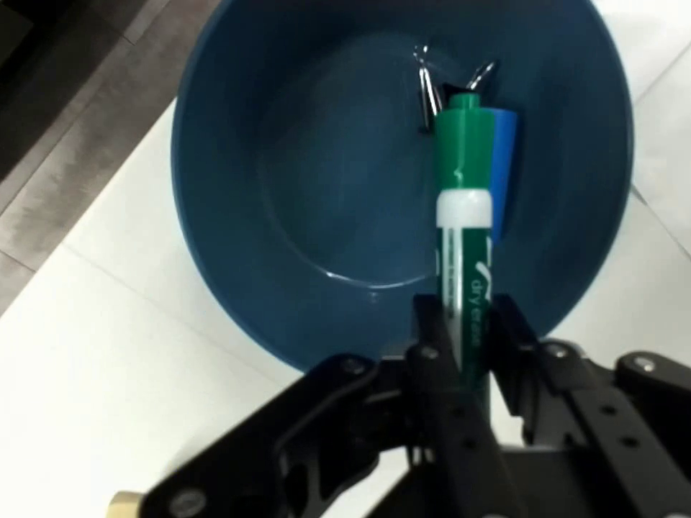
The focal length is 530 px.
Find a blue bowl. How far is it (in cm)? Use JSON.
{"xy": [304, 175], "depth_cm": 24.4}
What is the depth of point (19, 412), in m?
0.244
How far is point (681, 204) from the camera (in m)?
0.299
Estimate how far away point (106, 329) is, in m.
0.245
